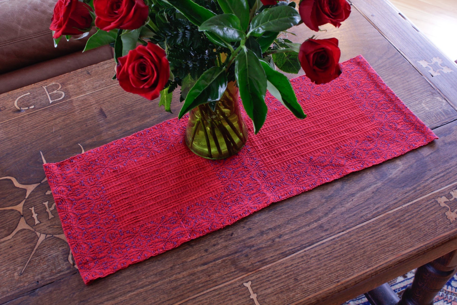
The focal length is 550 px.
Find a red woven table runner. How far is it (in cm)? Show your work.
Position in the image: (222, 193)
Edge pixels: (63, 226), (406, 108)
Apparent span = sqrt((406 - 63)**2 + (226 - 108)**2) = 363 px
True span ~ 76.3 cm
Distance from the camera = focal length * true span / apparent span = 550 * 76.3 / 363 = 115.6 cm
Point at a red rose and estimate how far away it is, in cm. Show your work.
Position in the image: (144, 71)
Edge pixels: (123, 89), (164, 53)
Apparent span = sqrt((164 - 123)**2 + (89 - 53)**2) = 55 px
True span ~ 8.4 cm
Distance from the camera = focal length * true span / apparent span = 550 * 8.4 / 55 = 84.0 cm
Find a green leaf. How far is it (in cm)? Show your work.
Position in the image: (251, 86)
Edge pixels: (244, 47), (257, 132)
Apparent span = sqrt((257 - 244)**2 + (132 - 47)**2) = 86 px
True span ~ 13.6 cm
Distance from the camera = focal length * true span / apparent span = 550 * 13.6 / 86 = 87.0 cm
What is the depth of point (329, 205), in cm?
110.9
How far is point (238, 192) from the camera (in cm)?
113.2
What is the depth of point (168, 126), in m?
1.24
